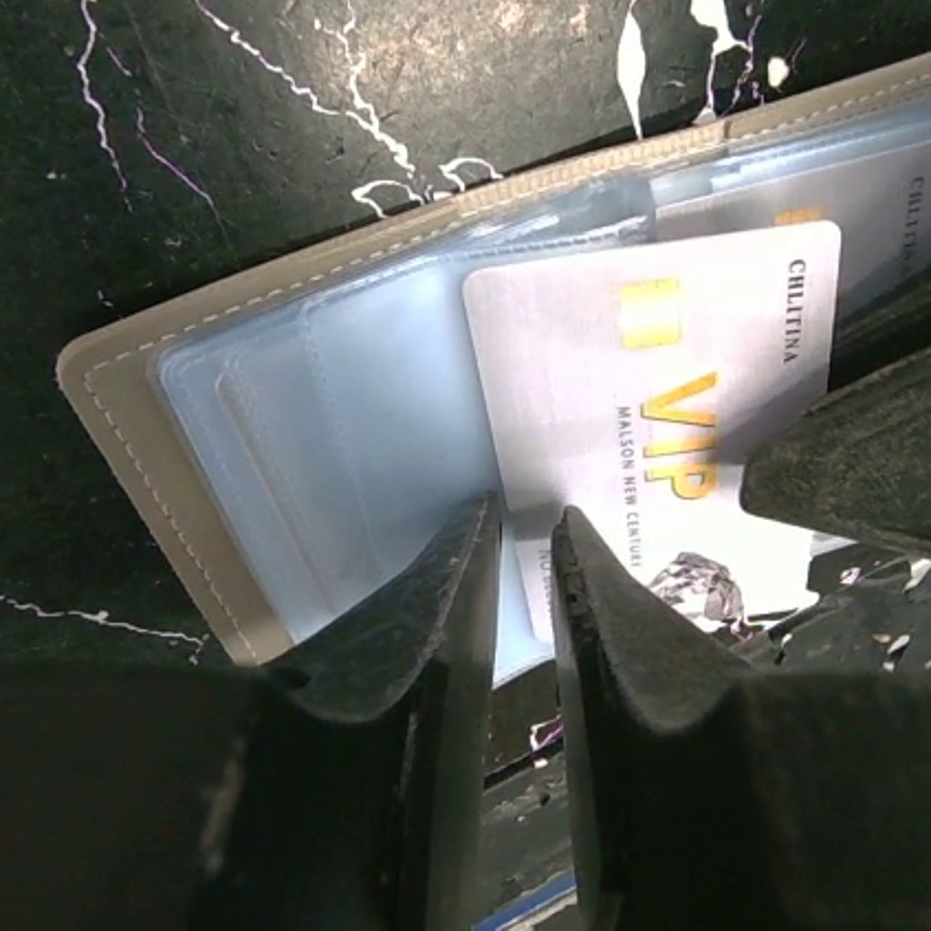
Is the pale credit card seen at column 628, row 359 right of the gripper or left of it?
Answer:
right
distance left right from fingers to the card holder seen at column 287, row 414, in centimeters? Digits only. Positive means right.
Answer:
-3.5
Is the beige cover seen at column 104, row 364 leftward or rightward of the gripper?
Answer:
left
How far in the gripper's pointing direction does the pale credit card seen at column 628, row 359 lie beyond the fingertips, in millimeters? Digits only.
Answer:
10
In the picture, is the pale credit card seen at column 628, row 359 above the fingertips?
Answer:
yes
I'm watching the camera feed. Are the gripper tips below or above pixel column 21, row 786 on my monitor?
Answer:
above
